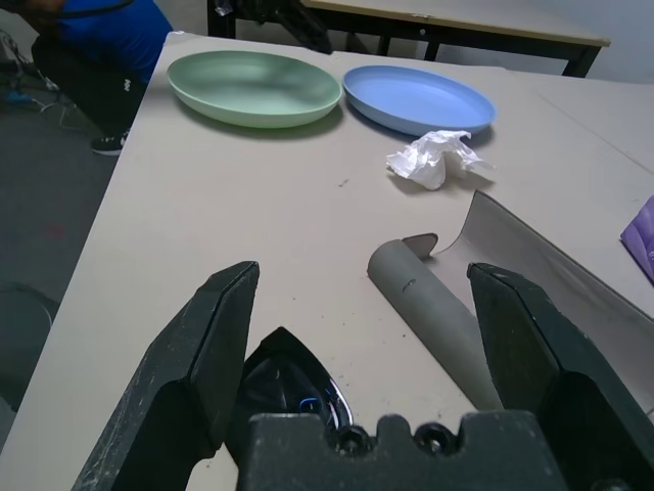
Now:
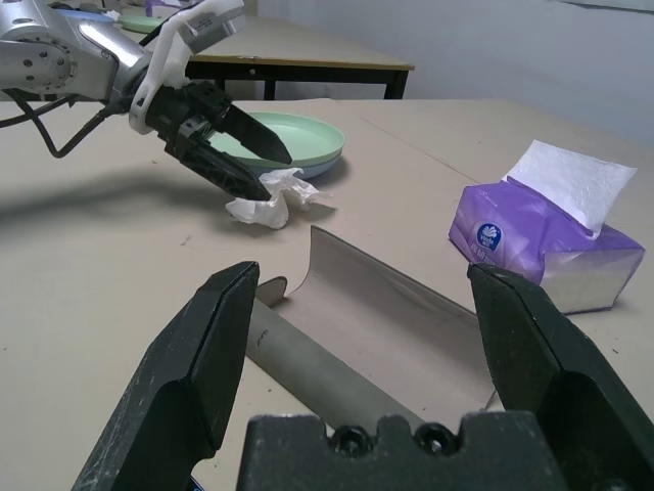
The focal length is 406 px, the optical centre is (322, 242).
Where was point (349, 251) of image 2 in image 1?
[513, 223]
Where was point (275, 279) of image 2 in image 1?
[427, 235]
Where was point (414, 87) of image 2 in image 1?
[602, 66]
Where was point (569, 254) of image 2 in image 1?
out of view
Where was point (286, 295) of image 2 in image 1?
[432, 254]
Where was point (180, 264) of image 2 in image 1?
[336, 202]
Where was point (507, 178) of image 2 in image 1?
out of view
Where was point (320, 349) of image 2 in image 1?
[466, 310]
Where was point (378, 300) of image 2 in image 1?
[531, 281]
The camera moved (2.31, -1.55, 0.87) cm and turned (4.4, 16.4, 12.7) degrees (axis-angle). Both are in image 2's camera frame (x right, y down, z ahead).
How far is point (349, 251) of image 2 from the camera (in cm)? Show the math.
Same point in image 1: (513, 223)
Lens distortion: small
Without the rotation = (513, 223) rotated by (-4.4, -16.4, -12.7) degrees = (381, 229)
Disparity in x = 381 - 349 = 32 px
Pixels from centre = 381 - 322 = 59 px
Depth = (focal length · move right - pixels from centre · move ahead) / disparity = (406 · 2.31 - 59 · 0.87) / 32 = (937.86 - 51.33) / 32 = 886.53 / 32 = 27.7 cm
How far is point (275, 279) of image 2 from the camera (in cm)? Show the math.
Same point in image 1: (427, 235)
Lens distortion: small
Without the rotation = (427, 235) rotated by (-4.4, -16.4, -12.7) degrees = (309, 256)
Disparity in x = 309 - 275 = 34 px
Pixels from centre = 309 - 322 = -13 px
Depth = (focal length · move right - pixels from centre · move ahead) / disparity = (406 · 2.31 - (-13) · 0.87) / 34 = (937.86 - (-11.31)) / 34 = 949.17 / 34 = 27.9 cm
